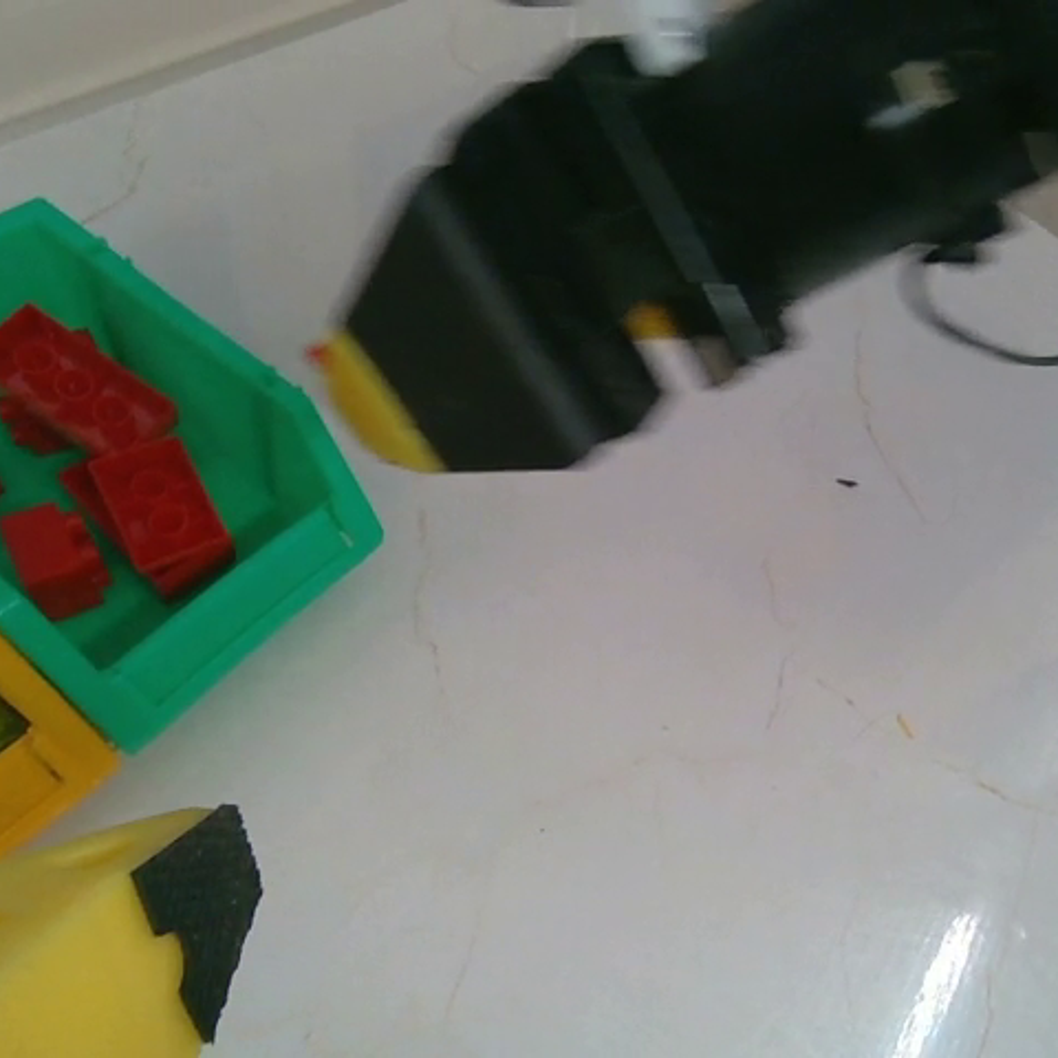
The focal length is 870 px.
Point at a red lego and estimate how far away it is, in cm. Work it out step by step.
Position in the image: (49, 364)
Opposite edges: (47, 424), (98, 349)
Apparent span = √((98 - 47)² + (424 - 349)²) = 91 px
True span ≈ 3.4 cm
Distance from the camera = focal length · true span / apparent span = 870 · 3.4 / 91 = 32.5 cm
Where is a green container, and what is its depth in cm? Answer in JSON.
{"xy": [133, 662], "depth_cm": 28.6}
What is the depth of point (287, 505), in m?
0.365
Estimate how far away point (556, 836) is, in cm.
33.7
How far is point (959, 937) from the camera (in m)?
0.356
